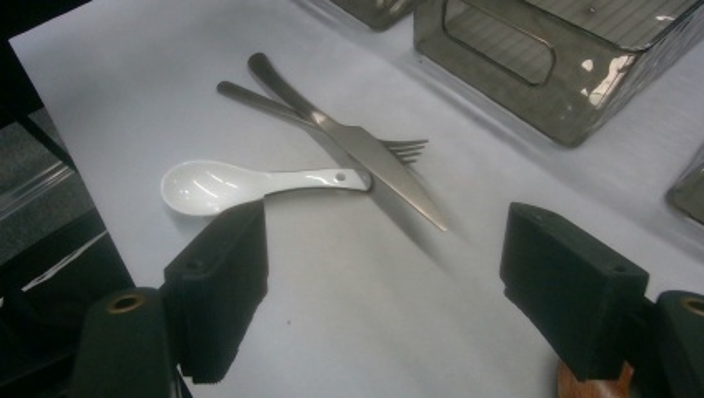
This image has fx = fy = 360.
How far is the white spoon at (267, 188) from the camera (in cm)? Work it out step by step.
True span ≈ 13.3 cm
Opposite edges: (161, 188), (369, 188)
Span in pixels = 369 - 161 = 208 px
Depth = focal length × true span / span in pixels = 360 × 13.3 / 208 = 23.0 cm
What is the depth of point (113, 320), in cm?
5.9
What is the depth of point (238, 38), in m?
0.333
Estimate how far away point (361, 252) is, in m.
0.216
